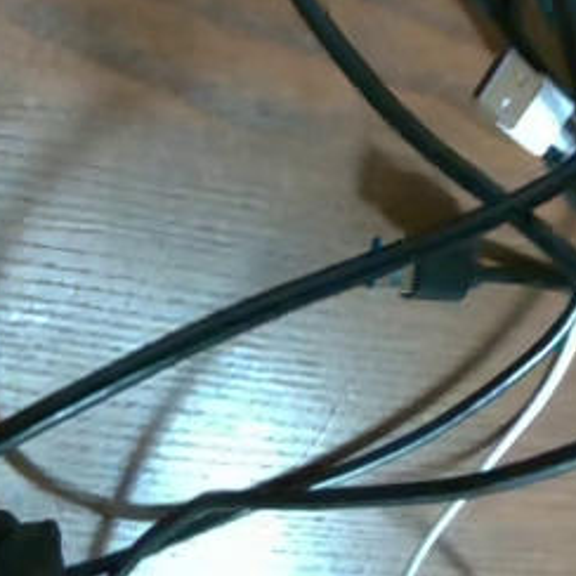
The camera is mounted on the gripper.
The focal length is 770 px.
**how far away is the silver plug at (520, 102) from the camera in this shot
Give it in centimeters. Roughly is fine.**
19 cm

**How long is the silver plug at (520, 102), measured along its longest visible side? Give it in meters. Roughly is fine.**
0.03 m

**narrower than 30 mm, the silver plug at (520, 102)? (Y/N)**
Y

